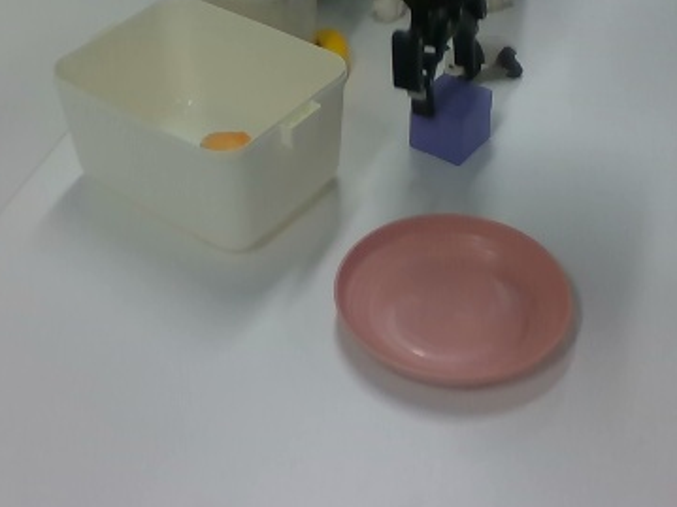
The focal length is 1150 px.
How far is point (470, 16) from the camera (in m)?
1.12
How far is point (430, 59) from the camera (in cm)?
108.0
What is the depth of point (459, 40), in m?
1.16
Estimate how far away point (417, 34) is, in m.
1.04
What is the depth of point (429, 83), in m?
1.08
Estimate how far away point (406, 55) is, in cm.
106.1
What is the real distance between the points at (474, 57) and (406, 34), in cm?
14.2
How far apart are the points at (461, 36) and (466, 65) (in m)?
0.03
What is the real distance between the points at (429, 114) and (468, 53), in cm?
9.3
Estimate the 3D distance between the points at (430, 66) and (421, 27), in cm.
4.1
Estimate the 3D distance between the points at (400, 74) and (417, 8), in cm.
6.4
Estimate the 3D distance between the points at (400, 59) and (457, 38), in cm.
12.2
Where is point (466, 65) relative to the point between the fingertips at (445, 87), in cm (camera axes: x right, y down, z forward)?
2.5, -2.4, 2.4
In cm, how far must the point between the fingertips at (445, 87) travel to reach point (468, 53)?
4.5
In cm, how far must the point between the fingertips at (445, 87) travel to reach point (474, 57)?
4.6
